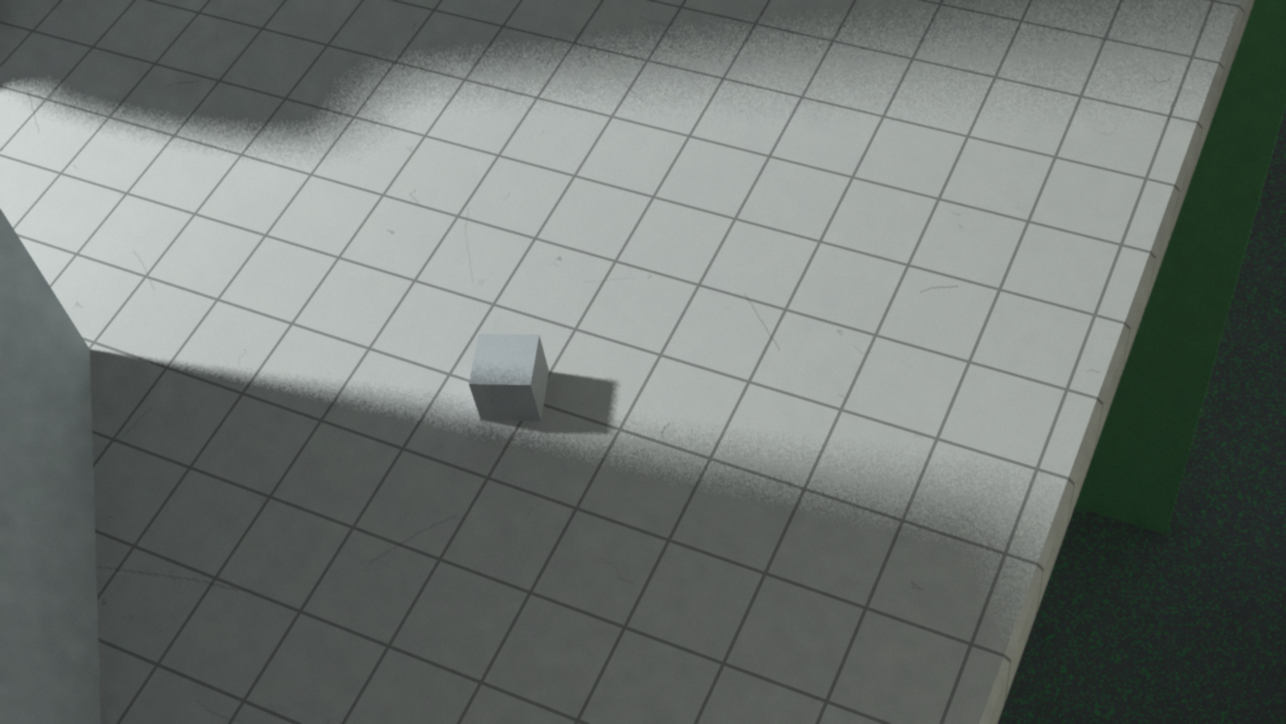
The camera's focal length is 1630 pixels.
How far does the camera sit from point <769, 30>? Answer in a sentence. Seen from the camera, point <769, 30> lies at a depth of 58.6 cm.
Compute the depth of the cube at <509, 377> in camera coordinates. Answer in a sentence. From where the picture was taken, the cube at <509, 377> is about 48.2 cm away.
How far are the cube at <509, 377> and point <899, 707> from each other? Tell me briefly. Straight-line distance, the cube at <509, 377> to point <899, 707>: 14.8 cm.
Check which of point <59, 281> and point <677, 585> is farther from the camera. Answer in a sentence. Of point <59, 281> and point <677, 585>, the more remote from the camera is point <59, 281>.
